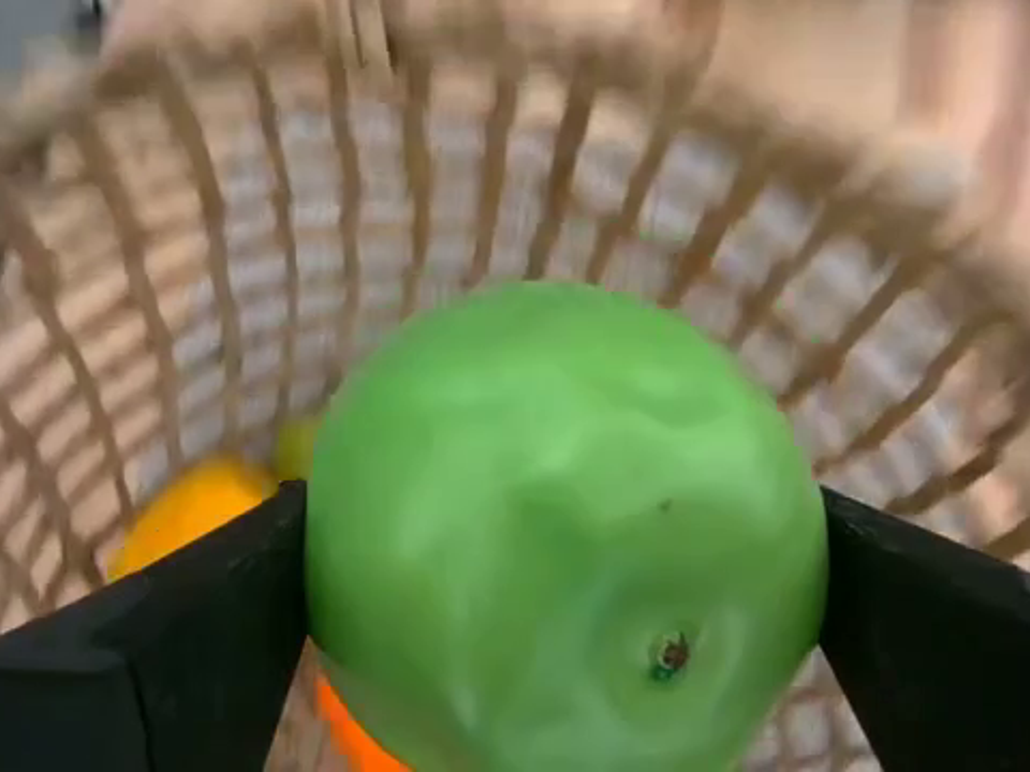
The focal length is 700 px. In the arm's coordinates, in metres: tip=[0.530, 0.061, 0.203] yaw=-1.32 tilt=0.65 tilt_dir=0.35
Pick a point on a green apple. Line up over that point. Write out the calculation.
Green apple: at (567, 522)
Going straight down, the gripper lands at: (567, 509)
Gap right in the picture ≈ -0.001 m
Gap up in the picture ≈ -0.006 m
Picture right, in the arm's axes = (cos(yaw), sin(yaw)) = (cos(-1.32), sin(-1.32)) = (0.248, -0.969)
Picture up, in the arm's axes = (-sin(yaw), cos(yaw)) = (0.969, 0.248)
Move = gap right × picture right + gap up × picture up = -0.001 × (0.248, -0.969) + (-0.006) × (0.969, 0.248) = (-0.006, -0.001) m
New position = tip + move = (0.530, 0.061) + (-0.006, -0.001) = (0.524, 0.060) m
Length of the move = √((-0.006)² + (-0.001)²) = 0.006 m
Lined up before moving (within 0.02 m)? 0.006 < 0.02, so yes
